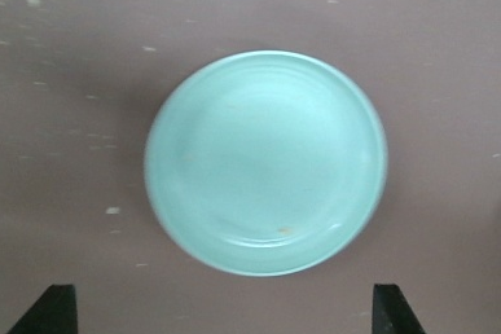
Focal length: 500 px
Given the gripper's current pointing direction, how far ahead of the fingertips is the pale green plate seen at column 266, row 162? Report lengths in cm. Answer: About 27.5 cm, forward only.
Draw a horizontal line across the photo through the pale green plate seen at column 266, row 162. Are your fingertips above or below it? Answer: In the photo, the fingertips are below the pale green plate seen at column 266, row 162.
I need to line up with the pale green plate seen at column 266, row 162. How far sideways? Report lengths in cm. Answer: 1.7 cm to the right.
